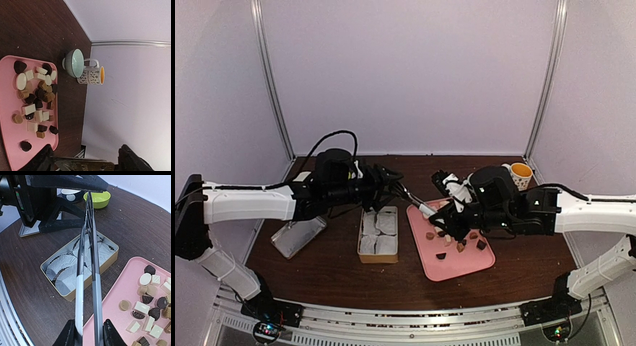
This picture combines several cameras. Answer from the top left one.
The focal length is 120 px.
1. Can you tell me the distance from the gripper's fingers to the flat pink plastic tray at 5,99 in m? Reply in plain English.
Distance from the fingertips to the flat pink plastic tray at 5,99: 0.222 m.
